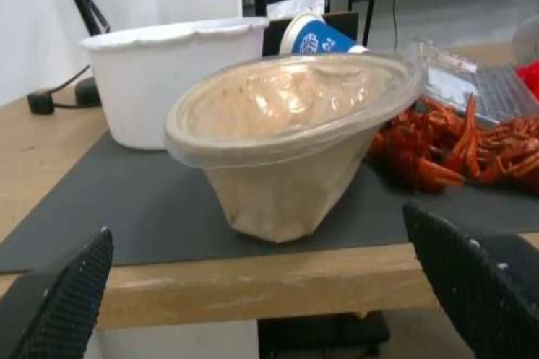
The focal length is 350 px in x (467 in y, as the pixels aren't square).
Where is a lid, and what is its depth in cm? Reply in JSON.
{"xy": [280, 107], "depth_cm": 29.6}
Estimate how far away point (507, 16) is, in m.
2.56
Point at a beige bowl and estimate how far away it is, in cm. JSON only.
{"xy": [297, 147], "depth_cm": 15.4}
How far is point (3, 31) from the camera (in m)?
0.78
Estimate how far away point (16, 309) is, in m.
0.08
